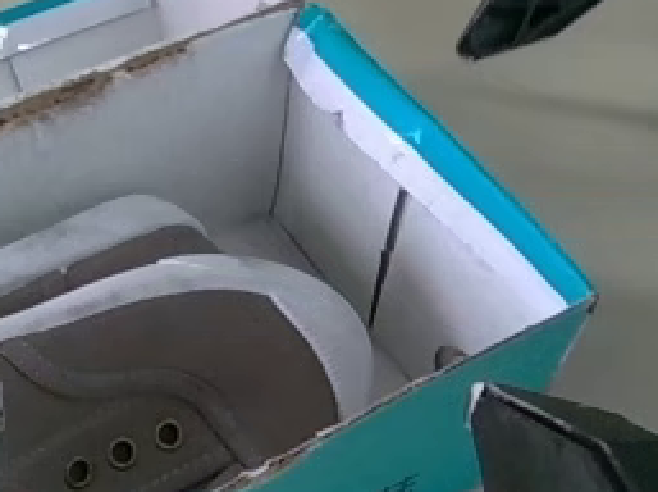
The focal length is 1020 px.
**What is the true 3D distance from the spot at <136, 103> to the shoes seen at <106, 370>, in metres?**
0.081

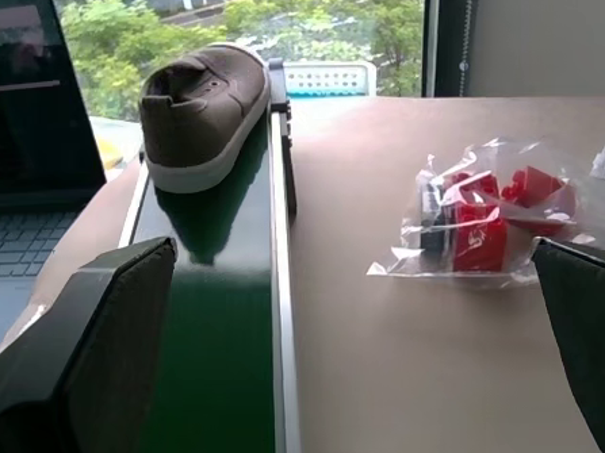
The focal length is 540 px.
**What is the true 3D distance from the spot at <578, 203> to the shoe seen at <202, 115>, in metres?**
0.230

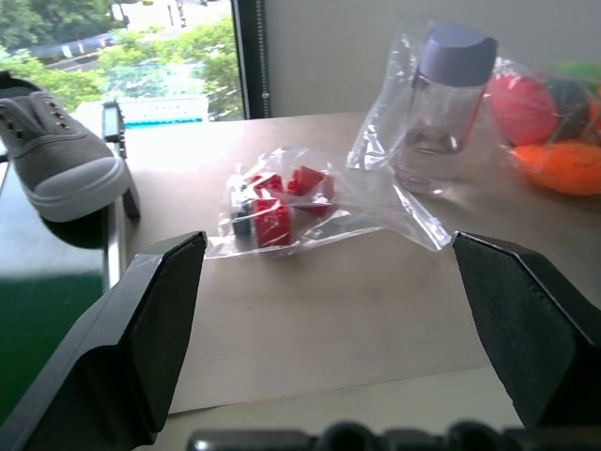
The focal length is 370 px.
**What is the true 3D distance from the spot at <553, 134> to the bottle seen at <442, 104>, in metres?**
0.116

